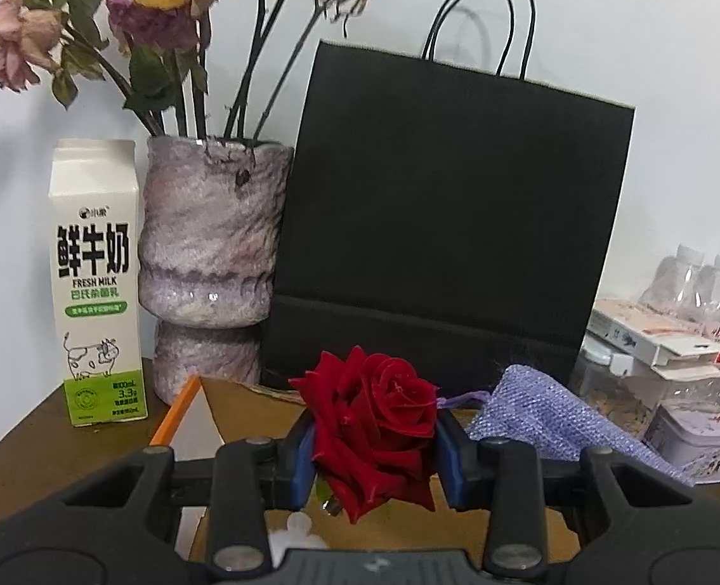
Depth of the pouch seen at 547,420 from the viewer?
[1] 6.4 in [2] 9.4 in
Answer: [1]
Tell me the distance from the camera to the mottled vase seen at 214,262.
[1] 7.0 in [2] 13.6 in
Answer: [2]
How far is the box seen at 248,408 from where the picture was taken?
[1] 13.5 in [2] 6.5 in
Answer: [1]
Give the 3D distance separating the pouch seen at 547,420 and the black paper bag seen at 451,217.
[1] 8.2 in [2] 5.8 in
Answer: [1]
how far is it the box seen at 248,408 to the mottled vase seen at 214,262
[1] 1.3 in [2] 0.7 in [3] 4.4 in [4] 2.4 in
Answer: [3]
Guess how far the black paper bag seen at 451,217 is from the lens.
[1] 13.5 in [2] 7.7 in [3] 2.5 in [4] 4.4 in
Answer: [1]
Give me the depth of the surface at 490,66.
[1] 16.1 in [2] 32.5 in
Answer: [1]
